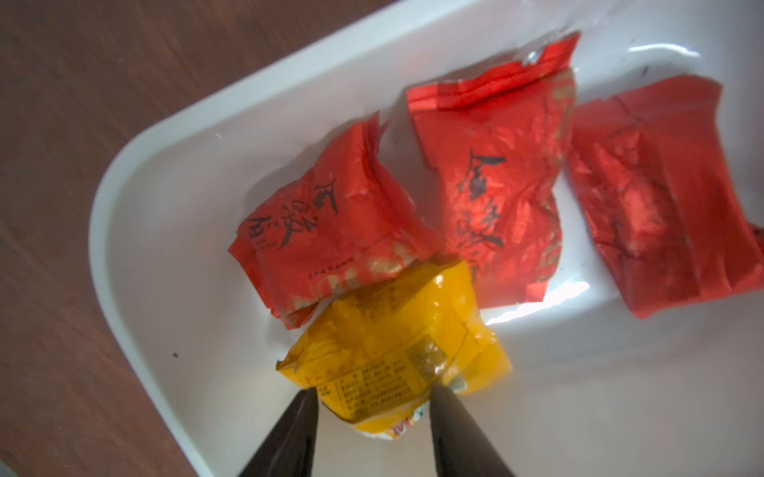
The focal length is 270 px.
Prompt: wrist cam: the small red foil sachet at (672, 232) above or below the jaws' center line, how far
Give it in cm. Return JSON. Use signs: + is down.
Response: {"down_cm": -4.5}

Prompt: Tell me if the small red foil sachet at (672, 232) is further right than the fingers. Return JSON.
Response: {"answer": true}

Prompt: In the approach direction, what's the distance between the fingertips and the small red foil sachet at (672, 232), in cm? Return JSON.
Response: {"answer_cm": 3.2}

